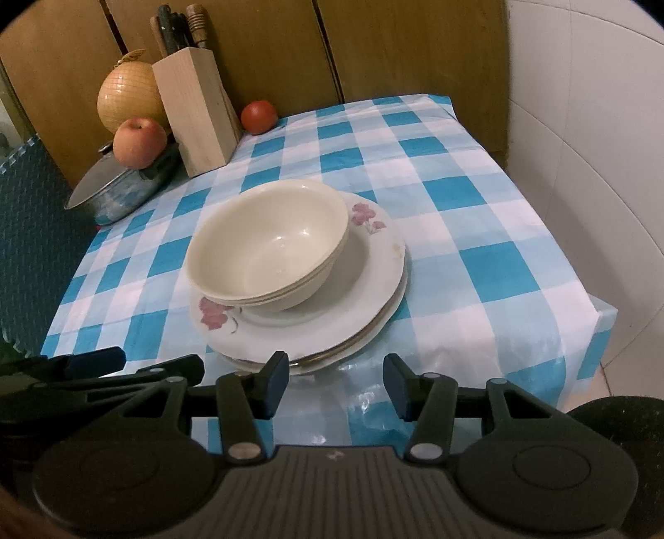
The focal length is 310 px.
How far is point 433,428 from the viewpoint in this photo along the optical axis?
0.209ft

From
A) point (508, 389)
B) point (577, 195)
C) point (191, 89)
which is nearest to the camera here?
point (508, 389)

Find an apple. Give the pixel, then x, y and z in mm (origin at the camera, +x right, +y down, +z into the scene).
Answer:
[138,140], at (-270, -202, 328)

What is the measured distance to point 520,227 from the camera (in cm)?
25.1

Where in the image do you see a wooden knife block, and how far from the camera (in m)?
(199, 111), 0.388 m

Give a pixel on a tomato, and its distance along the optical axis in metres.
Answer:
[259, 117], 0.481 metres

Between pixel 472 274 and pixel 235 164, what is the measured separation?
0.39m

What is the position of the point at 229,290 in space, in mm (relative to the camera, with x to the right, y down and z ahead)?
(-76, 1, 215)

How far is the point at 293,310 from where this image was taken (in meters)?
0.21

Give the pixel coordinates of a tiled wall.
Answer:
(589, 145)

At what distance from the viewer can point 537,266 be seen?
0.22 metres

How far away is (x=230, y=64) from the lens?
0.45 metres

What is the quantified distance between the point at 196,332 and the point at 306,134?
0.36 metres

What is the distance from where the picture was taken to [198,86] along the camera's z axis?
36.2cm

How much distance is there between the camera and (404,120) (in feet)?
1.42

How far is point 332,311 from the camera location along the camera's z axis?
0.20 meters

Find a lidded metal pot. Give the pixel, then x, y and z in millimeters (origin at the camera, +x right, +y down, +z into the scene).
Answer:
[120, 186], at (-338, -160, 386)

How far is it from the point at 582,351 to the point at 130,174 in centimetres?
58.9

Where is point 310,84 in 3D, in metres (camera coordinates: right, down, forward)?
(-0.048, -0.388, 0.499)

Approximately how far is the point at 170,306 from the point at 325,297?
0.17 m

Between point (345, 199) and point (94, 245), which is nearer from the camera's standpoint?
point (345, 199)

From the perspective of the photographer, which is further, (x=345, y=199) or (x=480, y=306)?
(x=345, y=199)

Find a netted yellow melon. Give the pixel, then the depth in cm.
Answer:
(128, 97), 34.2 cm
